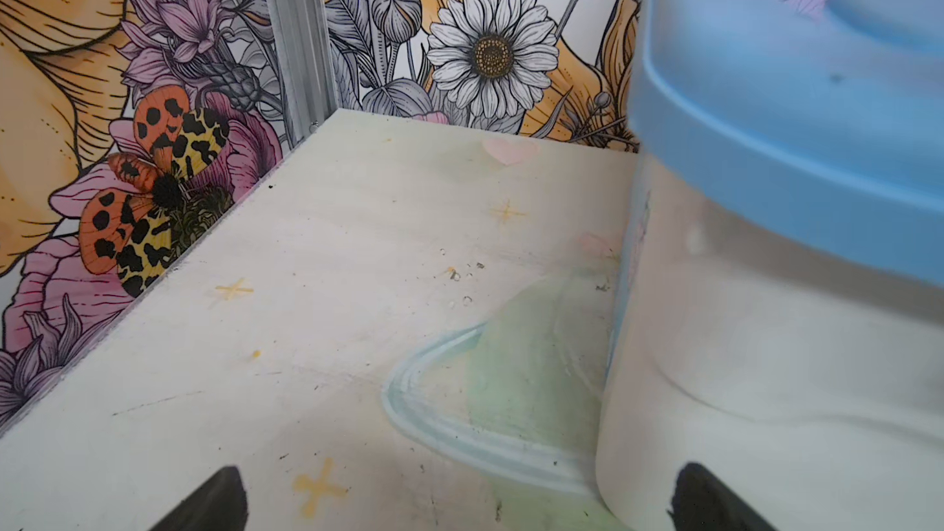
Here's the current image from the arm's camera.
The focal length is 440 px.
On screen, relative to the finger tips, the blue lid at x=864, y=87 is higher.
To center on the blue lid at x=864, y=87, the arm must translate right.
